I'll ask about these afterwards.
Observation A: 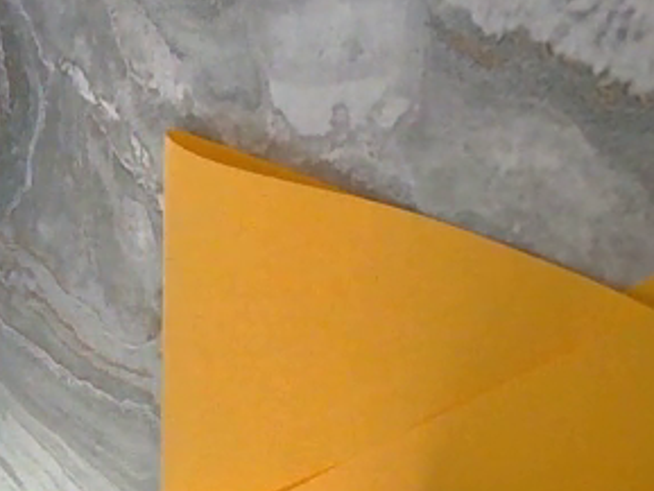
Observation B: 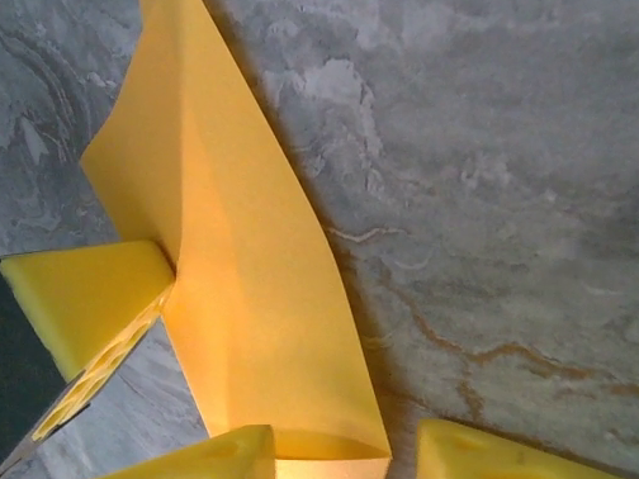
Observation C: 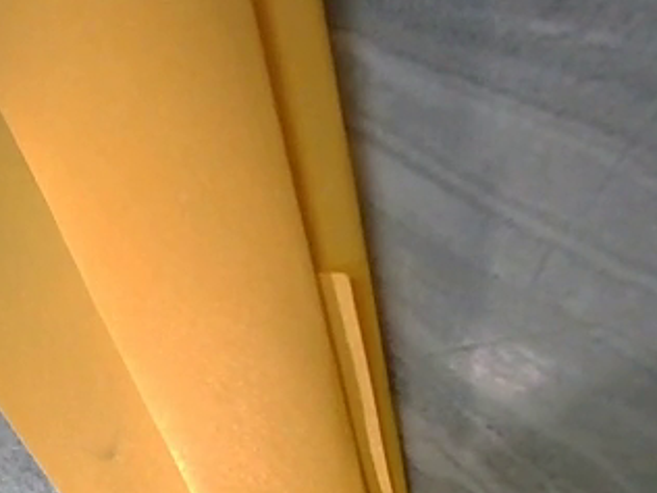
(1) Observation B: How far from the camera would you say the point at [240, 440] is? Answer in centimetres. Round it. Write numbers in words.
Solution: Eight centimetres
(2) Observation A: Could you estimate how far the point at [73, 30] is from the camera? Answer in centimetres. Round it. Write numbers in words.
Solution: Thirteen centimetres
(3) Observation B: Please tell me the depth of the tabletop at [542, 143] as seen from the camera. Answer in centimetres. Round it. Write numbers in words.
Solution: Six centimetres
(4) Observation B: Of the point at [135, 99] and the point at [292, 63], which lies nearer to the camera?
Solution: The point at [292, 63]
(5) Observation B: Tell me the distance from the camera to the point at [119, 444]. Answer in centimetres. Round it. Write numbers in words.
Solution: Twenty-nine centimetres
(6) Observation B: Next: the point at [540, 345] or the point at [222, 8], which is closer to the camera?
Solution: The point at [540, 345]
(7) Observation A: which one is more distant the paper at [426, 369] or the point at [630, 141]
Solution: The paper at [426, 369]
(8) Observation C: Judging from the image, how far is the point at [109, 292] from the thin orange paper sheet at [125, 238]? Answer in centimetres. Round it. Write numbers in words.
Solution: One centimetre
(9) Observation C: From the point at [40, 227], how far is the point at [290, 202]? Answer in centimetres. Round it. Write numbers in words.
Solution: Five centimetres
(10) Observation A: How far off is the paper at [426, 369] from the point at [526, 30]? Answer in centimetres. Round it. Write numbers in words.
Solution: Three centimetres
